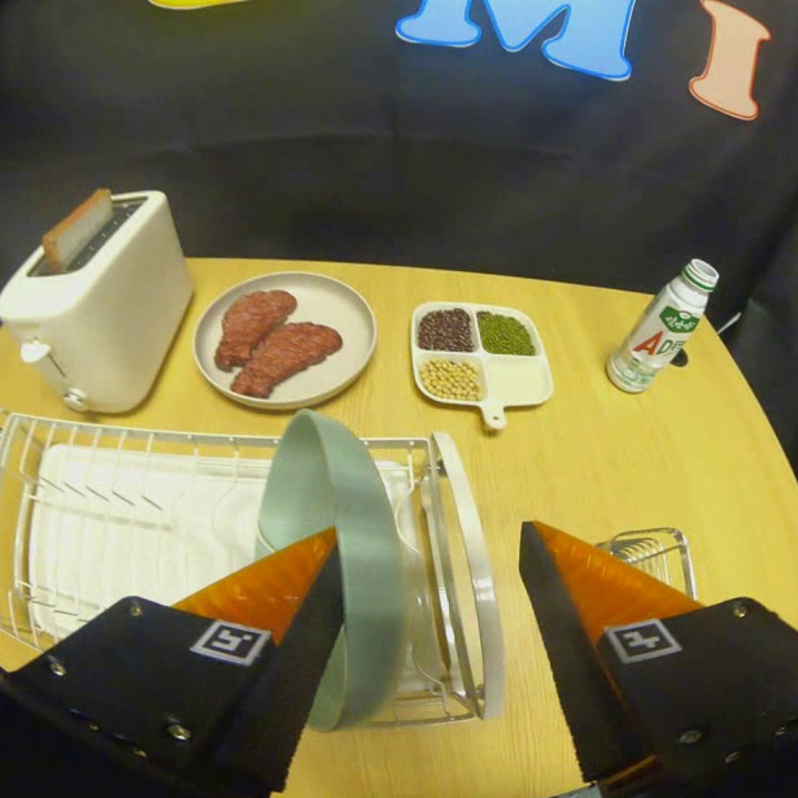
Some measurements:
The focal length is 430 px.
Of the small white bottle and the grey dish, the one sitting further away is the grey dish.
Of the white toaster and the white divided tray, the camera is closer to the white toaster.
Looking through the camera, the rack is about 0.263 m away.
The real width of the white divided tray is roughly 0.154 m.
